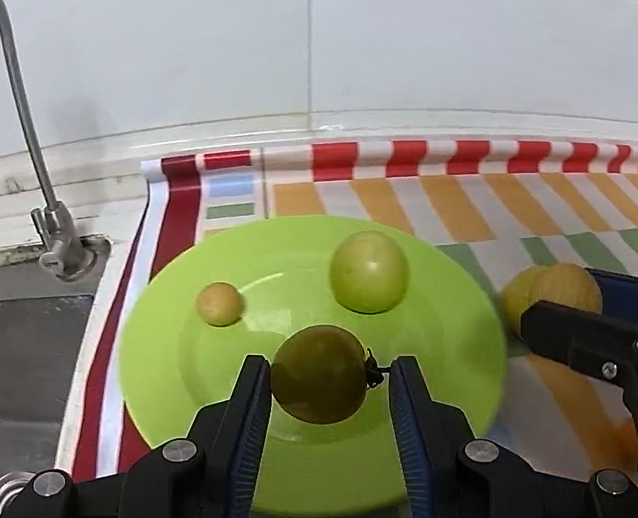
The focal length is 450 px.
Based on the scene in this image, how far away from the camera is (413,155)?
1.328 feet

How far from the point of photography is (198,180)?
0.396 meters

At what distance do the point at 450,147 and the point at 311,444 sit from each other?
12.10 inches

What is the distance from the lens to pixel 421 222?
362 mm

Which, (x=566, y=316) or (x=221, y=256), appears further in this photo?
(x=221, y=256)

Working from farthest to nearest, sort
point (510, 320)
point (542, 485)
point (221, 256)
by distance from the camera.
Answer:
point (221, 256) → point (510, 320) → point (542, 485)

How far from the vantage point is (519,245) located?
0.338 metres

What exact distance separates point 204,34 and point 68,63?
127 mm

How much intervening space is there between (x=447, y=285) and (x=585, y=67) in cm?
32.4

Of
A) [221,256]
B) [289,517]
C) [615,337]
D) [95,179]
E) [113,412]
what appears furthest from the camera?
[95,179]

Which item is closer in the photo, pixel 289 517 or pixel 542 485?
pixel 542 485

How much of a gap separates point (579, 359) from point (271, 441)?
14.9 centimetres

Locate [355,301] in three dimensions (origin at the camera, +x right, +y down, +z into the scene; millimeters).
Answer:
(22, 26, 264)

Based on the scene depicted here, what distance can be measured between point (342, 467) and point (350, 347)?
3.93 inches

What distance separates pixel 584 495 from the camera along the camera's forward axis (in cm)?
6.2

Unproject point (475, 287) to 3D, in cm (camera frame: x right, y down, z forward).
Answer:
(10.1, 1.8, 27.3)

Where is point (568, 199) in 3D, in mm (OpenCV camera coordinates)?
(253, -61, 398)

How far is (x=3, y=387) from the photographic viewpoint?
25.0 centimetres

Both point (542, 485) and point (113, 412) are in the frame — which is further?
point (113, 412)

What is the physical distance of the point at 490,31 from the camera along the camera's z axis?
358mm

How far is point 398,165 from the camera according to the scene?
41.6 centimetres

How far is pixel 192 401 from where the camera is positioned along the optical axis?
21.7 centimetres

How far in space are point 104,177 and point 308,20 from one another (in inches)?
9.26
